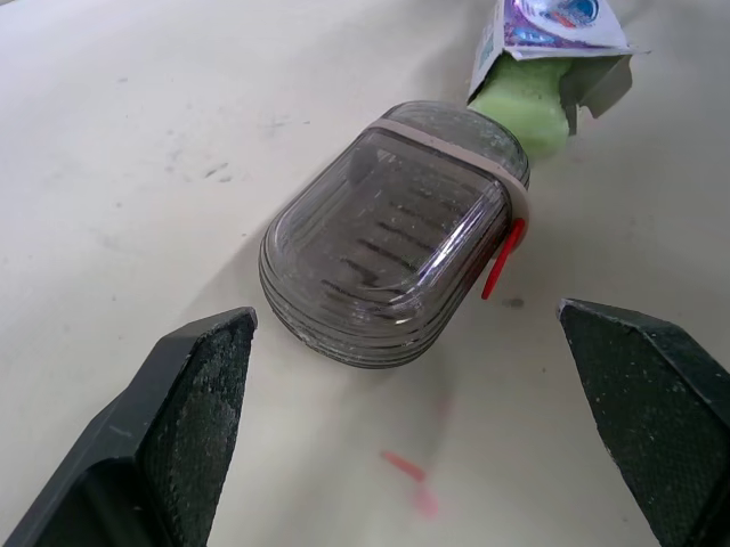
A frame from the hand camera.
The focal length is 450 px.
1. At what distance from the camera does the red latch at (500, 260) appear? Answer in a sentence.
The red latch at (500, 260) appears at a camera distance of 0.160 m.
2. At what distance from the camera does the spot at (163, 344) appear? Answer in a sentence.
The spot at (163, 344) appears at a camera distance of 0.074 m.
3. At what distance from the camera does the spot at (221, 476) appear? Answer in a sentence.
The spot at (221, 476) appears at a camera distance of 0.078 m.
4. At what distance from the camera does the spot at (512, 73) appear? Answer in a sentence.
The spot at (512, 73) appears at a camera distance of 0.208 m.
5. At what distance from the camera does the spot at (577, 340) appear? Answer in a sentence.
The spot at (577, 340) appears at a camera distance of 0.091 m.
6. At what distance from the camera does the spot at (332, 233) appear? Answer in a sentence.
The spot at (332, 233) appears at a camera distance of 0.135 m.
